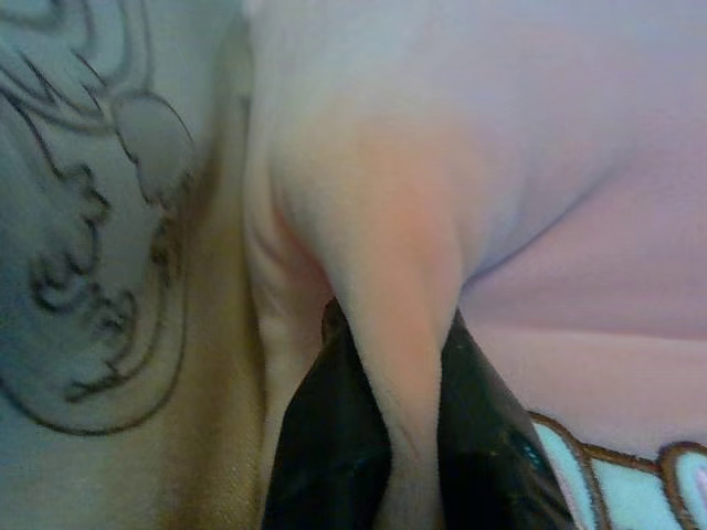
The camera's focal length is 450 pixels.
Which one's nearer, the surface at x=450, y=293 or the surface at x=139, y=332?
the surface at x=450, y=293
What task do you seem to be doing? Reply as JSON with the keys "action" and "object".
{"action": "gripping", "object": "soft pink fabric item"}
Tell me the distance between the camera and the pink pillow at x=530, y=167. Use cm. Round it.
10 cm
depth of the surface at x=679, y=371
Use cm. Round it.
10 cm
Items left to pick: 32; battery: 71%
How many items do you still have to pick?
32 items
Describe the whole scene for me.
Soft, pale pink fabric fills most of the view, and your dark gripper jaws are holding a bunched fold of it. On the left is a greyish and tan surface with dark cartoon-like line drawings. At the lower right, part of a light blue design with a brown outline shows on the fabric.
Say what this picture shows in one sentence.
A close-up of dark gripper jaws pinching a fold of soft pink fabric, with a line-drawn pattern on a pale surface to the left.
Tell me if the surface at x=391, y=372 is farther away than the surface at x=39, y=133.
no
